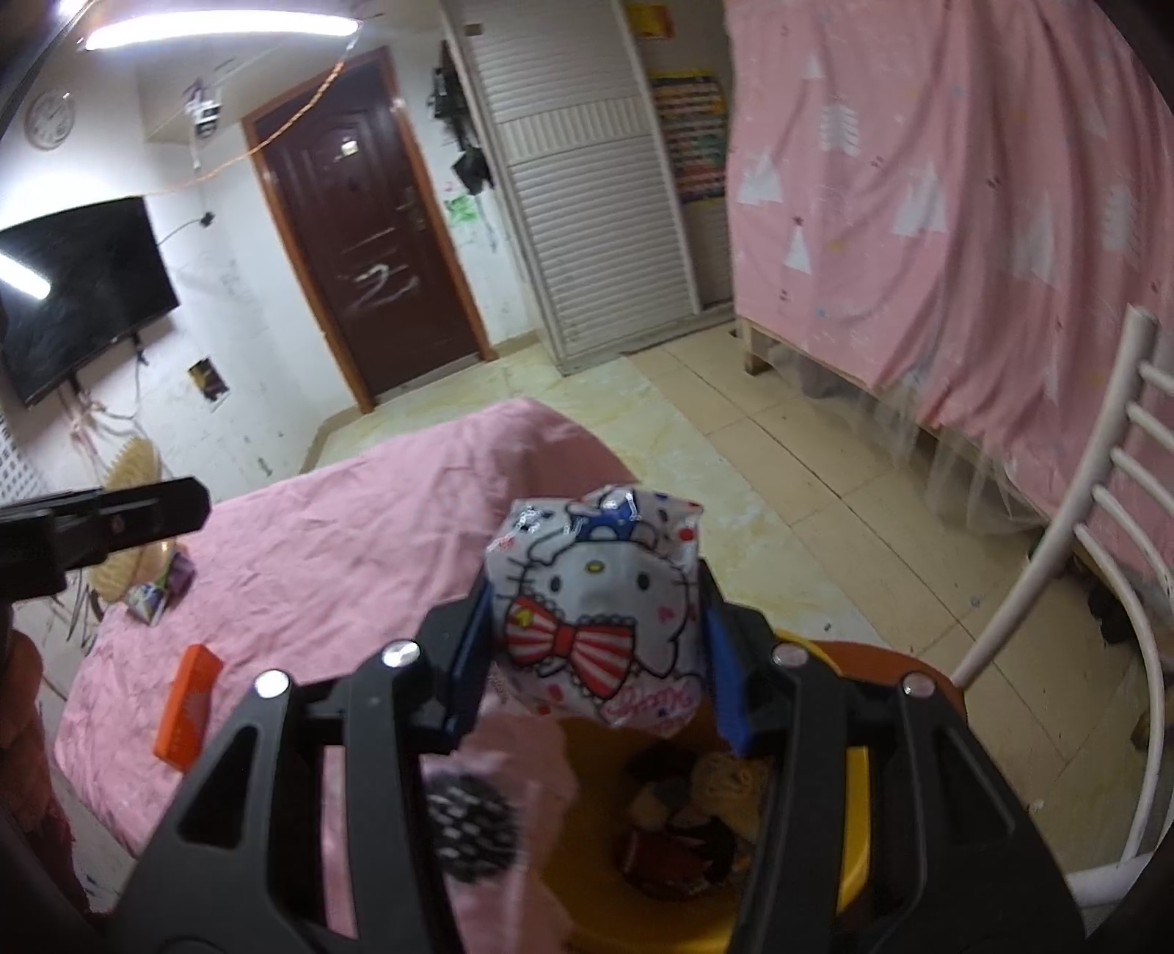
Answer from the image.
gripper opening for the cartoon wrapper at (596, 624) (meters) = 0.04
